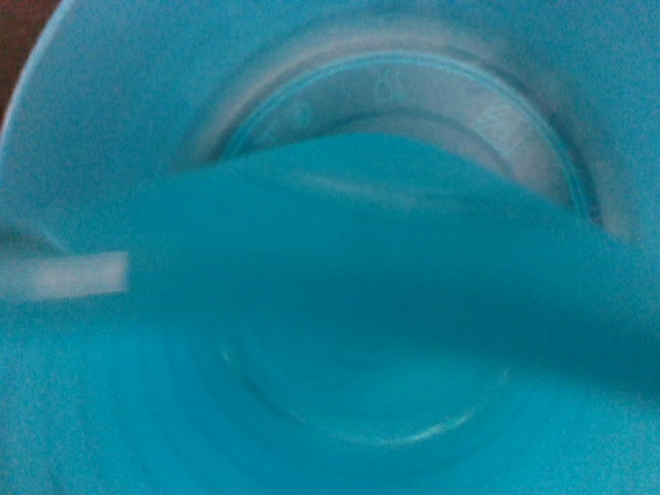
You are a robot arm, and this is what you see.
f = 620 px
How far back from the lens is the spot at <272, 17>? Report lengths in millimetres.
120 millimeters.

Distance of the spot at <535, 127> from the lens? Report lengths in millimetres.
129 millimeters.

What distance is there between the spot at <361, 51> and the spot at <535, 127>? Report lengths in millimetres.
39 millimeters.

Find the depth of the spot at <361, 51>. Report lengths in millimetres.
128 millimeters.

How far off is the spot at <449, 68> from whoever took this picture? Report lengths in millimetres.
129 millimeters.

Check whether the distance from the camera to the spot at <291, 38> exceeds 50 millimeters.
Yes.

